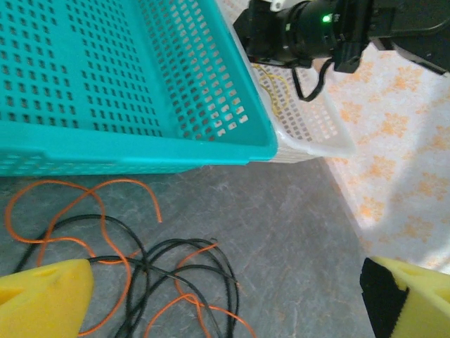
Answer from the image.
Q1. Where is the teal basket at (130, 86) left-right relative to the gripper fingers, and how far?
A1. left by 11 cm

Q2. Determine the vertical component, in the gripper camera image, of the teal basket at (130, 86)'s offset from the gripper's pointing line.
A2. up by 2 cm

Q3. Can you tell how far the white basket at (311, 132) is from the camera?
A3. 50 cm

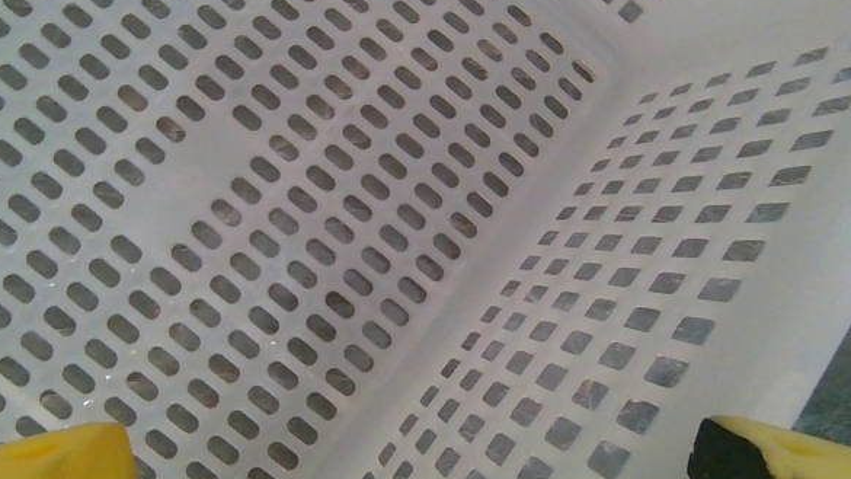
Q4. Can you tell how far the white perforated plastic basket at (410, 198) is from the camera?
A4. 20 cm

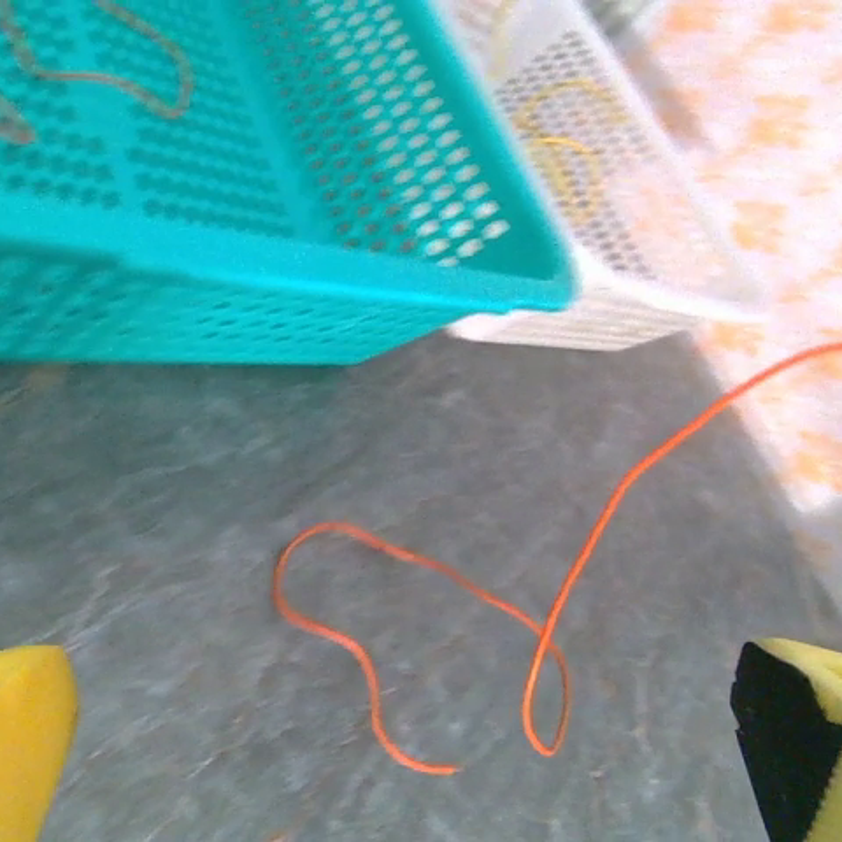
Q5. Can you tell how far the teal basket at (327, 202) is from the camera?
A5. 36 cm

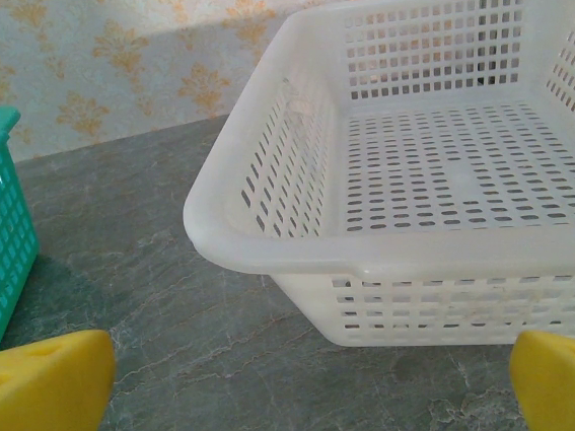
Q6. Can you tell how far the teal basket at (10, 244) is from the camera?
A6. 26 cm

